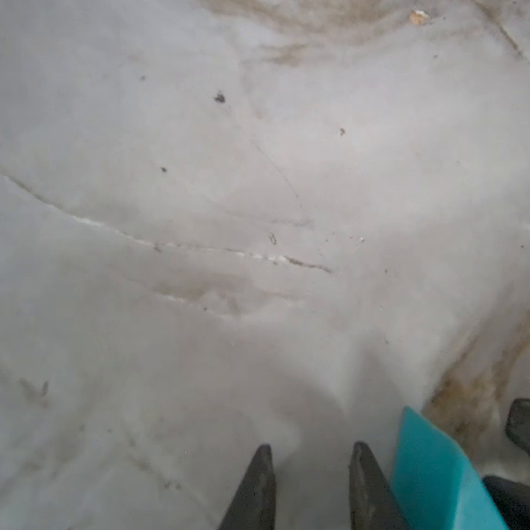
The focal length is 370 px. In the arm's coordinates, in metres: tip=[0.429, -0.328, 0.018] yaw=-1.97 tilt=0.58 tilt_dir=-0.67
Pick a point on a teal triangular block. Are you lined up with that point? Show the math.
Teal triangular block: at (433, 486)
Spot straight below the gripper: (310, 458)
Gap right in the picture ≈ 0.025 m
Gap up in the picture ≈ 0.001 m
Picture right, in the arm's axes = (cos(yaw), sin(yaw)) = (cos(-1.97), sin(-1.97)) = (-0.389, -0.921)
Picture up, in the arm's axes = (-sin(yaw), cos(yaw)) = (0.921, -0.389)
Move = gap right × picture right + gap up × picture up = 0.025 × (-0.389, -0.921) + 0.001 × (0.921, -0.389) = (-0.009, -0.023) m
New position = tip + move = (0.429, -0.328) + (-0.009, -0.023) = (0.420, -0.351) m
Distance to move = √((-0.009)² + (-0.023)²) = 0.025 m
Lined up (within 0.02 m)? 0.025 ≥ 0.02, so no
